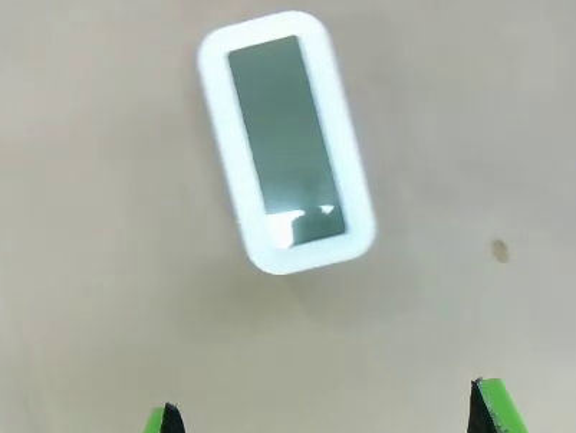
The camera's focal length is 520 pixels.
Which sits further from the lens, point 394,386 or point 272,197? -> point 394,386
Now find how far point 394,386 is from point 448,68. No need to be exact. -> 0.21m
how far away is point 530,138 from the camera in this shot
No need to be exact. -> 0.31m
